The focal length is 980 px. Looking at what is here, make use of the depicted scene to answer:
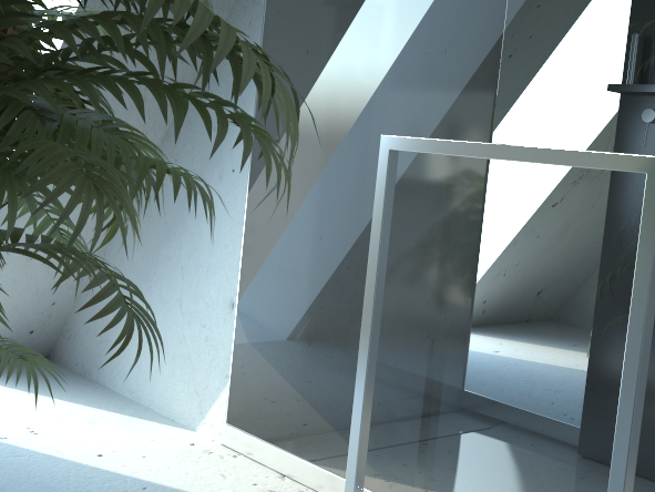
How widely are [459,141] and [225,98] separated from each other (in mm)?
939

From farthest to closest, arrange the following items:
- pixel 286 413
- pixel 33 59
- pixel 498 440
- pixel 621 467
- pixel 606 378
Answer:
pixel 286 413, pixel 498 440, pixel 606 378, pixel 621 467, pixel 33 59

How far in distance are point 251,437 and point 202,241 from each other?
0.56 metres

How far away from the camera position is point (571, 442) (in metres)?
1.89

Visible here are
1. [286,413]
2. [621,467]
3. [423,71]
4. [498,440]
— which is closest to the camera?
[621,467]

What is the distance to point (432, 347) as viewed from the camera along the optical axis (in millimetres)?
2129

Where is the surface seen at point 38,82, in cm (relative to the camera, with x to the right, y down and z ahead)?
(-30, -17, 100)

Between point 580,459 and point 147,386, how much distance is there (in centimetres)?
146

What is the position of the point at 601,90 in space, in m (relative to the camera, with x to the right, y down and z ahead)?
(0.50, -0.29, 1.84)

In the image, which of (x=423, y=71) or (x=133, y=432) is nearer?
(x=423, y=71)

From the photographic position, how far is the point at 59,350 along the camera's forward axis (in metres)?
3.33

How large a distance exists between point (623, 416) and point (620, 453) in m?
0.06

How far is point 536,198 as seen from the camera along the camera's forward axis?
1.94 meters

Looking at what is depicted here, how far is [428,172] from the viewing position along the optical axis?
2139 millimetres

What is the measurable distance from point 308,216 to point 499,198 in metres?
0.57

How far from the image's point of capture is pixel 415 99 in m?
2.17

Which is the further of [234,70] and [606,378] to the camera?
[606,378]

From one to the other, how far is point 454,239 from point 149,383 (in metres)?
1.23

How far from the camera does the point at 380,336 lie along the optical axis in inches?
88.2

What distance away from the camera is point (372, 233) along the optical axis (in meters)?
2.08

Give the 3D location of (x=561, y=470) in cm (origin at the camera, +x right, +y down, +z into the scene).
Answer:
(44, 42, 190)

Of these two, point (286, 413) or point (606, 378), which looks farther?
point (286, 413)

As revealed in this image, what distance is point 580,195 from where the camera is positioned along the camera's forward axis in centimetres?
187
